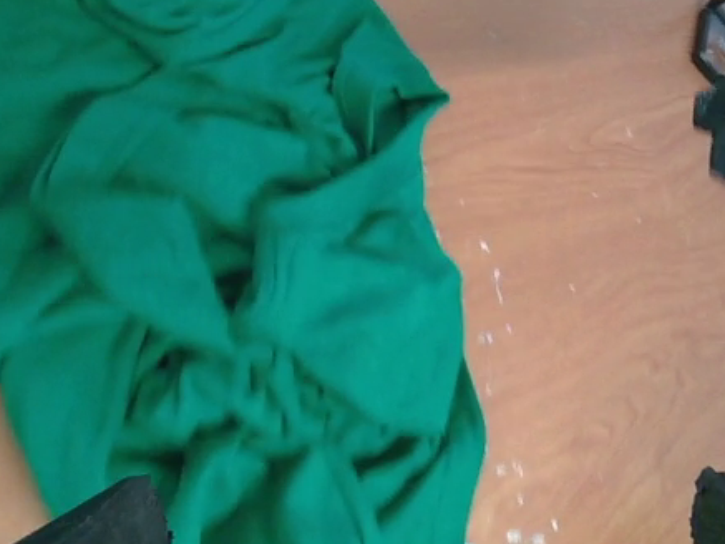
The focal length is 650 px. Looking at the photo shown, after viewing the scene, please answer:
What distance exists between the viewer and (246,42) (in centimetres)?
29.8

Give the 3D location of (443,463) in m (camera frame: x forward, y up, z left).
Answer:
(0.317, -0.095, -0.040)

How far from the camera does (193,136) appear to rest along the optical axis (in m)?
0.27

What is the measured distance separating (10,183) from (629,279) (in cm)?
36.6

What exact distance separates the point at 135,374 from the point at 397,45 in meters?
0.22

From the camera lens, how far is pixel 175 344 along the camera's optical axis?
0.23 metres

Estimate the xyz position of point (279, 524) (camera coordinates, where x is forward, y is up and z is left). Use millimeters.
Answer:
(249, -96, 31)

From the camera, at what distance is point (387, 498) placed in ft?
1.00

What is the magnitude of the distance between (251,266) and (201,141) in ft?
0.19

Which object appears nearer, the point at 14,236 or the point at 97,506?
the point at 97,506

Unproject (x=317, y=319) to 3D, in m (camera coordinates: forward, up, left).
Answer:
(0.248, -0.018, 0.017)

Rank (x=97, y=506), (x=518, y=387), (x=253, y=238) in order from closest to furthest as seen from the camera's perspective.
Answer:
(x=97, y=506), (x=253, y=238), (x=518, y=387)

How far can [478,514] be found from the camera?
1.082ft

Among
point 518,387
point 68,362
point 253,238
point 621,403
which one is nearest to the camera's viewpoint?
point 68,362

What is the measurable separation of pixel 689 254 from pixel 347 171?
31.1cm

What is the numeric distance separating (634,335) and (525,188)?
13.0cm

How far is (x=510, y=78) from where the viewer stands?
0.41 meters

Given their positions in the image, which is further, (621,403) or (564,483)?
(621,403)

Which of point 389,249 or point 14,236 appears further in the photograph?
point 389,249

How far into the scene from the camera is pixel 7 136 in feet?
0.81

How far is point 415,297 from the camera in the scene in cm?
27.8

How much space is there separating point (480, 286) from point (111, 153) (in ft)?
0.66

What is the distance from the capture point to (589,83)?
0.46 m
